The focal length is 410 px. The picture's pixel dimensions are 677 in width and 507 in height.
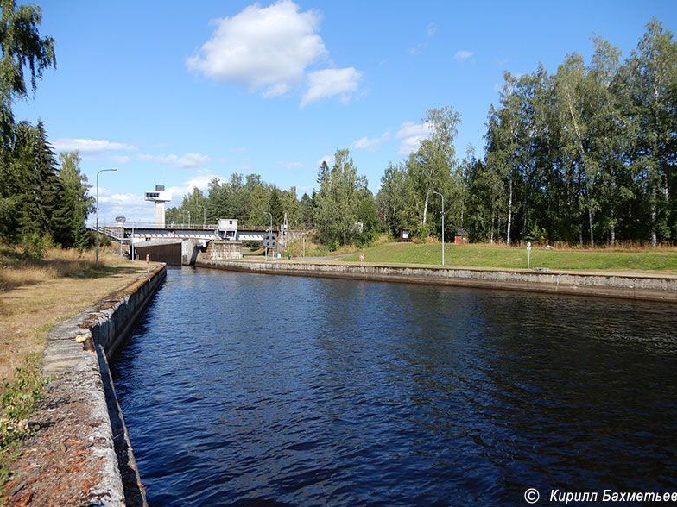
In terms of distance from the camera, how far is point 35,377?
26.5ft

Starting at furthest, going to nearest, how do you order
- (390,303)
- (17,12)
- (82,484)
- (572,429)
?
1. (390,303)
2. (17,12)
3. (572,429)
4. (82,484)

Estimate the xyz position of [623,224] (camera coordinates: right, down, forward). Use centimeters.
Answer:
(3396, -344, 4847)

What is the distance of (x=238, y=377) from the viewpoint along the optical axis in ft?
45.6

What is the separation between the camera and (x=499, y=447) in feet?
30.4

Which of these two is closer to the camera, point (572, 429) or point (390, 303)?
point (572, 429)

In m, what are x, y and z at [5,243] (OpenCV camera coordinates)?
(-30.66, -0.91, 37.66)

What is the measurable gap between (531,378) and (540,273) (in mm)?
27652

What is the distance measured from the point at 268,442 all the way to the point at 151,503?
2.78 metres

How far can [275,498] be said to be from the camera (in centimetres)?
733

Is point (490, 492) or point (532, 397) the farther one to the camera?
point (532, 397)

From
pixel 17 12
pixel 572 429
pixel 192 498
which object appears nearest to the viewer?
pixel 192 498

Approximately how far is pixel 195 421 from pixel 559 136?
57.3 metres

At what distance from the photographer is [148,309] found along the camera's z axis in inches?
1178

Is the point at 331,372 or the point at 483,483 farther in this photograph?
the point at 331,372

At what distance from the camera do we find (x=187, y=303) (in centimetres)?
3276

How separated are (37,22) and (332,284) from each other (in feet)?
111

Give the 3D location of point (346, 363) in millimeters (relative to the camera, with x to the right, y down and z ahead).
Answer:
(312, 4171, 15478)

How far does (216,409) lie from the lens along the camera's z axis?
441 inches

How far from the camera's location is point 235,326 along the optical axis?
22795 millimetres

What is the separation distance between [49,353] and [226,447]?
503cm

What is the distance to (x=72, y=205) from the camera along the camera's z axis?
53925 mm

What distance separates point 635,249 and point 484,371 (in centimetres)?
3903
